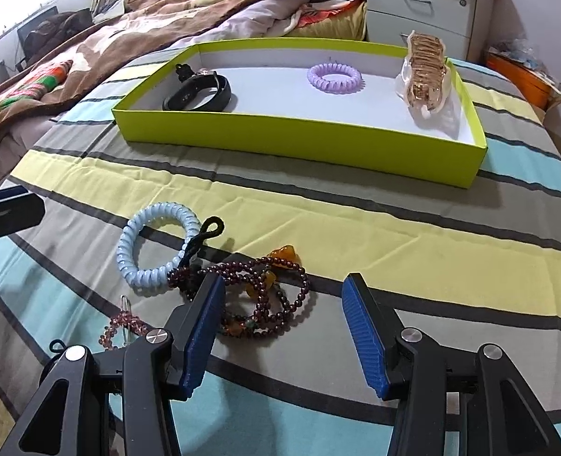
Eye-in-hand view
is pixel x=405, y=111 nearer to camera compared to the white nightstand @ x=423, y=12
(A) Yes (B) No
(A) Yes

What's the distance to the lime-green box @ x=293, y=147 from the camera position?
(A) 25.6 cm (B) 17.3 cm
(B) 17.3 cm

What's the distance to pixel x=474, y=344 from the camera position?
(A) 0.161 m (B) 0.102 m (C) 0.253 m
(B) 0.102 m

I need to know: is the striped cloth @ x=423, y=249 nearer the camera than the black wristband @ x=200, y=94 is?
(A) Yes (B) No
(A) Yes

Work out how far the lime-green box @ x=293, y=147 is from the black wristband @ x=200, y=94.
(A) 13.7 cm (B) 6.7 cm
(A) 13.7 cm

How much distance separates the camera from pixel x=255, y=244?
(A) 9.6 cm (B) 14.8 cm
(B) 14.8 cm

